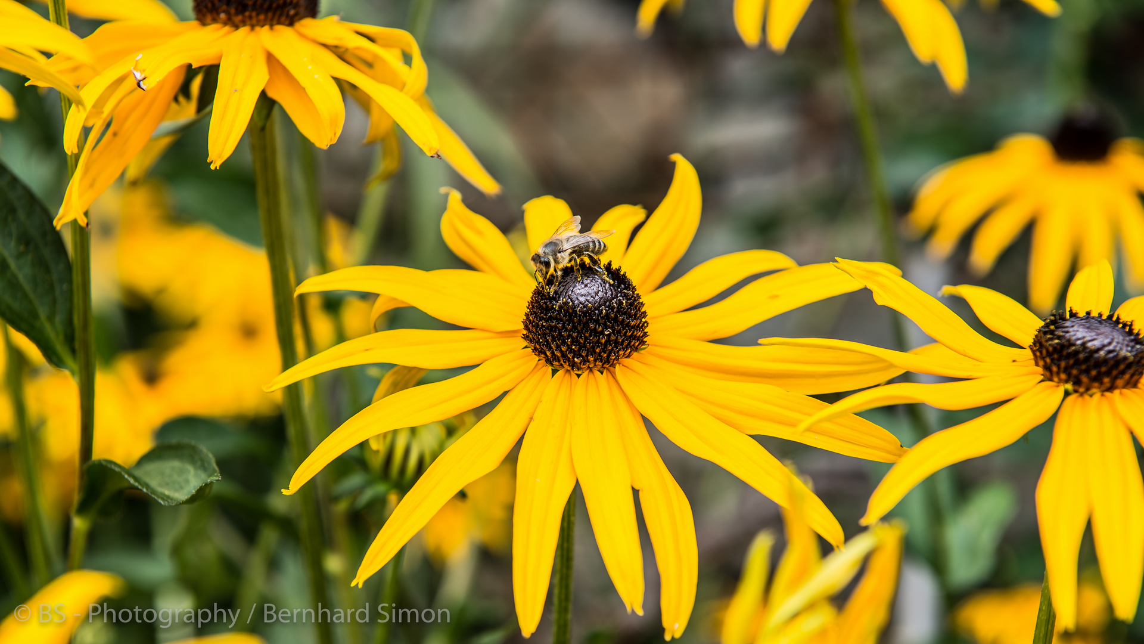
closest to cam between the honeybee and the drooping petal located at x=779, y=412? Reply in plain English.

Of the honeybee and the drooping petal located at x=779, y=412, the shallower in depth is the drooping petal.

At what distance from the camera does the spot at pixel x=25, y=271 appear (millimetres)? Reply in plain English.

Looking through the camera, the spot at pixel x=25, y=271 is about 186 mm away.

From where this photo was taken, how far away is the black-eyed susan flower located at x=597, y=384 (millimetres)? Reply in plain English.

Seen from the camera, the black-eyed susan flower located at x=597, y=384 lies at a depth of 182 mm.

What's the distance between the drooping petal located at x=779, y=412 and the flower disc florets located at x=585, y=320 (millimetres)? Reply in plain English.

Measured in 3D, the distance from the drooping petal located at x=779, y=412 to the flower disc florets located at x=585, y=320 is 28 mm.

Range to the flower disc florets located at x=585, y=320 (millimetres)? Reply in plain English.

Seen from the camera, the flower disc florets located at x=585, y=320 lie at a depth of 182 mm.

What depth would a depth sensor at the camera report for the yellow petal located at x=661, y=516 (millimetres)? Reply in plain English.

The yellow petal located at x=661, y=516 has a depth from the camera of 165 mm.

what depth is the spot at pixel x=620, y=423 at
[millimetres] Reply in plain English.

The picture puts the spot at pixel x=620, y=423 at a depth of 177 mm.

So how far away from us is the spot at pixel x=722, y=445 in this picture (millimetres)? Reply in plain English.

The distance between the lens and the spot at pixel x=722, y=445 is 171 mm.

